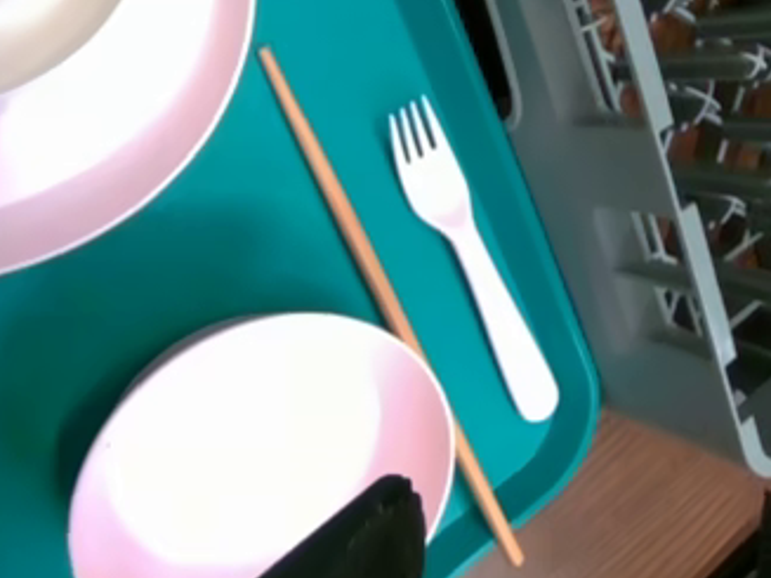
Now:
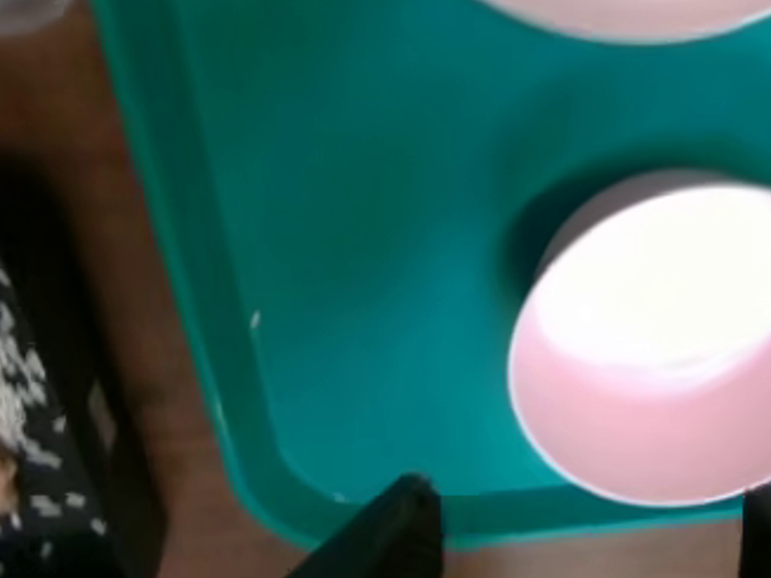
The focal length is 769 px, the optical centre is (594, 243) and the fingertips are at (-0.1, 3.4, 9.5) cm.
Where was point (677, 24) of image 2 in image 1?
[105, 215]
